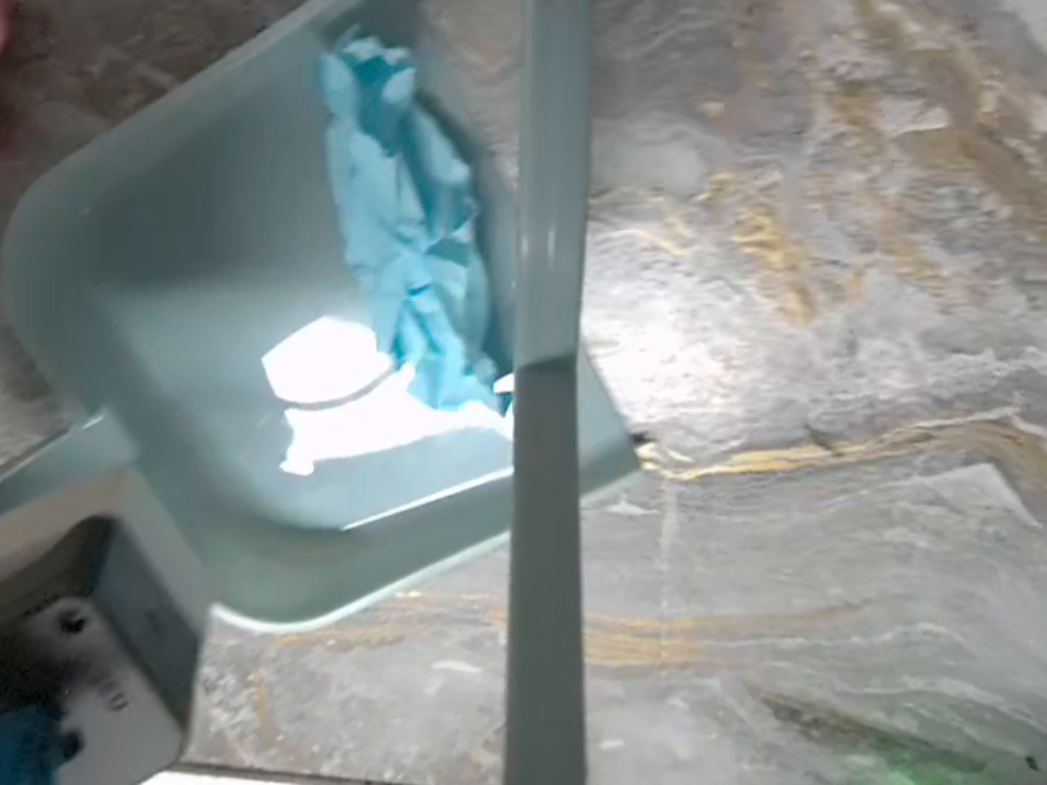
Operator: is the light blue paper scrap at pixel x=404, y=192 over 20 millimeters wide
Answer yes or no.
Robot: yes
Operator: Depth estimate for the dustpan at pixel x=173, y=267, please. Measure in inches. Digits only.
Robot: 10.1
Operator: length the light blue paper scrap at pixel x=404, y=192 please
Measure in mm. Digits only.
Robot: 84
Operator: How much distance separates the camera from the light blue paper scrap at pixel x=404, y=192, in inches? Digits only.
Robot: 9.0
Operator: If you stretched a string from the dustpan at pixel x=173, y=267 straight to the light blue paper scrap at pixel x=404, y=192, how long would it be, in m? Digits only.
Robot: 0.070
